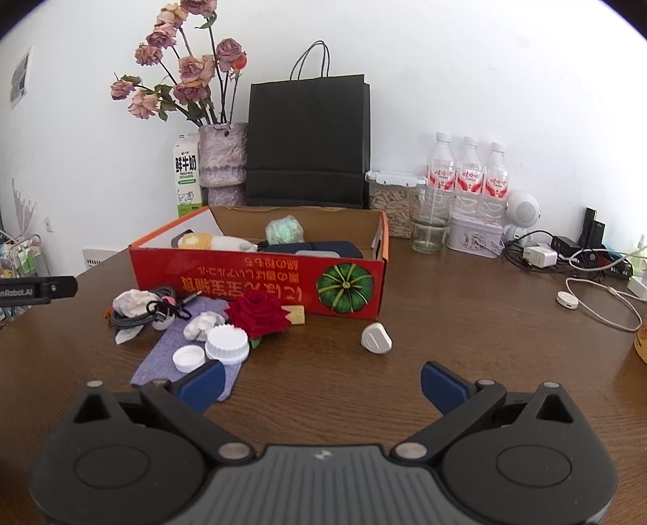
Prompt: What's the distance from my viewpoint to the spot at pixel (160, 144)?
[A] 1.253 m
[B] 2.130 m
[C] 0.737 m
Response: C

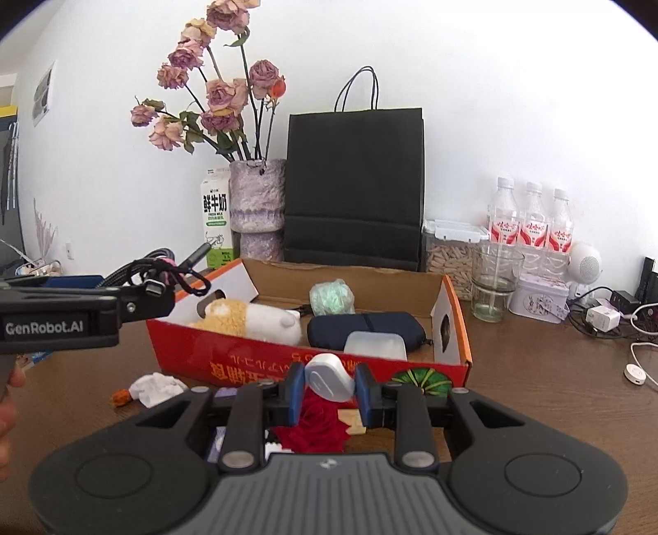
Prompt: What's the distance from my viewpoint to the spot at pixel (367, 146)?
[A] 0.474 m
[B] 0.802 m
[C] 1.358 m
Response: A

